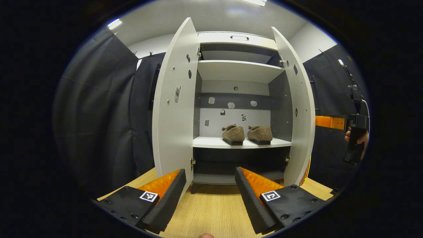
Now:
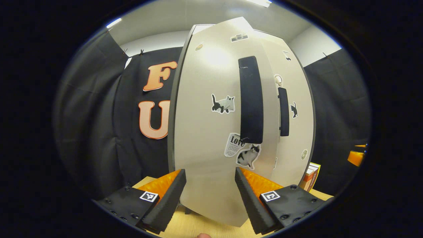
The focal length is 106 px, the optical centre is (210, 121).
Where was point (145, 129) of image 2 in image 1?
hidden
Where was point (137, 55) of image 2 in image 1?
[146, 56]
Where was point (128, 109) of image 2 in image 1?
[142, 105]
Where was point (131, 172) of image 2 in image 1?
[144, 162]
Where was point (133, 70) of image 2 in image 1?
[145, 70]
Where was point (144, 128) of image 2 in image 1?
hidden
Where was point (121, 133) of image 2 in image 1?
[136, 126]
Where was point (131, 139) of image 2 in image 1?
[146, 131]
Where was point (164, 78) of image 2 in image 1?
hidden
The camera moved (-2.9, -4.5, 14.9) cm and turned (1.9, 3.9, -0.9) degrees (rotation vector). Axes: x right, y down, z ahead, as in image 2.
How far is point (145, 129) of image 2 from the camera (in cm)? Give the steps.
Match in image 1: hidden, so can't triangulate
Depth by eye ≈ 75.7 cm
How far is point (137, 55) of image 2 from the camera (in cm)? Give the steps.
Match in image 1: (146, 56)
Lens distortion: too large to triangulate
Depth by eye ≈ 73.3 cm
